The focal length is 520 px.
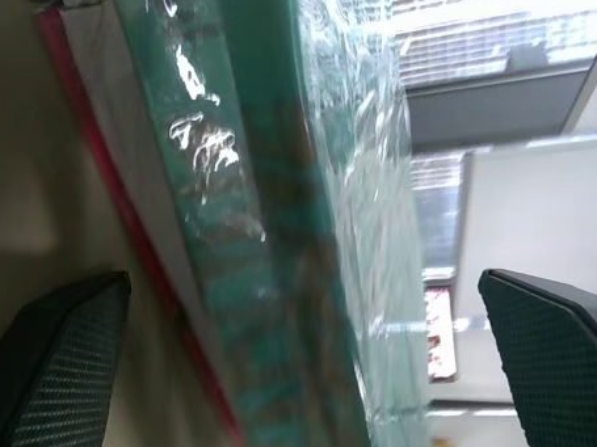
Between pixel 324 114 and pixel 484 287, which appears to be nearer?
pixel 324 114

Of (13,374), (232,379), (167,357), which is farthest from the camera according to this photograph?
(167,357)

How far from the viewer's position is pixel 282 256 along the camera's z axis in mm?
74

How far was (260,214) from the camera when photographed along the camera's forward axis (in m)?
0.073

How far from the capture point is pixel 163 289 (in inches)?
4.62

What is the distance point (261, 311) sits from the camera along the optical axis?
0.252ft

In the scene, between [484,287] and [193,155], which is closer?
[193,155]

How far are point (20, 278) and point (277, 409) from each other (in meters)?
0.046

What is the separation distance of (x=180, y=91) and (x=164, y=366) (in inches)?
2.99

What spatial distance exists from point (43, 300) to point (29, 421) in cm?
2.4

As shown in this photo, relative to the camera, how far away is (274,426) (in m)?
0.081

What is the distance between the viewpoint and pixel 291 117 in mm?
68

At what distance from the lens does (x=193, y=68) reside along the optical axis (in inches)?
2.66

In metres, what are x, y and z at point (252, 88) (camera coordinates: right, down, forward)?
(-0.006, -0.018, 0.068)

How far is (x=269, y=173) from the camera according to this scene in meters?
0.071

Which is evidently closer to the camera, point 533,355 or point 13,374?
point 13,374

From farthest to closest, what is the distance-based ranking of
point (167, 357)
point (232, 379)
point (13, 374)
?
1. point (167, 357)
2. point (232, 379)
3. point (13, 374)

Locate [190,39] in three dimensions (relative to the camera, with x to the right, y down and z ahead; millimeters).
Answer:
(-14, -24, 67)

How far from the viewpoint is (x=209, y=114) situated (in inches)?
2.72

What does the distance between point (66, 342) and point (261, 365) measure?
2.9 cm

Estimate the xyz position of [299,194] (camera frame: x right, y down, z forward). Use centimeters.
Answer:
(0.0, -0.4, 7.1)

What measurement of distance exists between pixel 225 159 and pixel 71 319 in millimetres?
32
